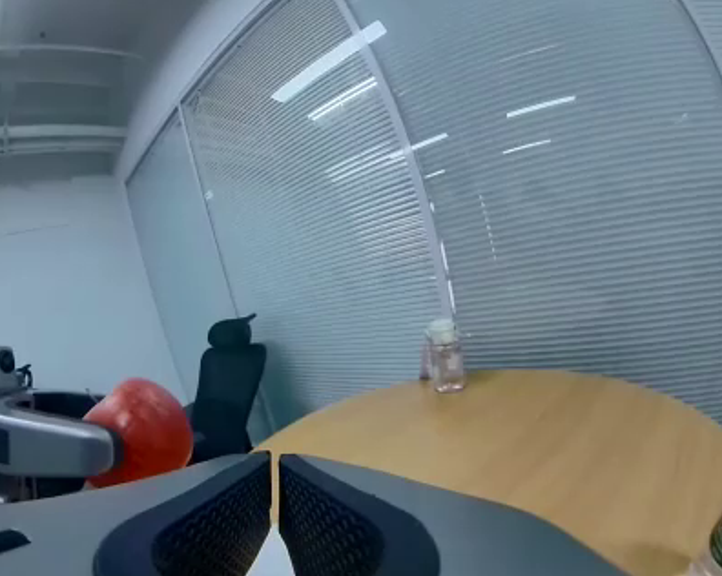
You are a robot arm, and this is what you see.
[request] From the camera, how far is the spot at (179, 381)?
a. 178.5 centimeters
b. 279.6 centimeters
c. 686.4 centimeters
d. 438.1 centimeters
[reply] a. 178.5 centimeters
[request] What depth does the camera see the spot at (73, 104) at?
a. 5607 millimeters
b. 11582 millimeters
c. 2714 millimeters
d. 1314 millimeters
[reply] d. 1314 millimeters
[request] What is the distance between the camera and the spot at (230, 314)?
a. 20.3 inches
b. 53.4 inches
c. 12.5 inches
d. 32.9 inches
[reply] b. 53.4 inches
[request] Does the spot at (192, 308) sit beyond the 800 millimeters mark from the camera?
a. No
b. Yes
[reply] b. Yes
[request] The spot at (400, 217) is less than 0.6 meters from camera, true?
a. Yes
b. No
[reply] b. No
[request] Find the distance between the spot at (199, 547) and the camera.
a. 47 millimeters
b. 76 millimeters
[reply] a. 47 millimeters
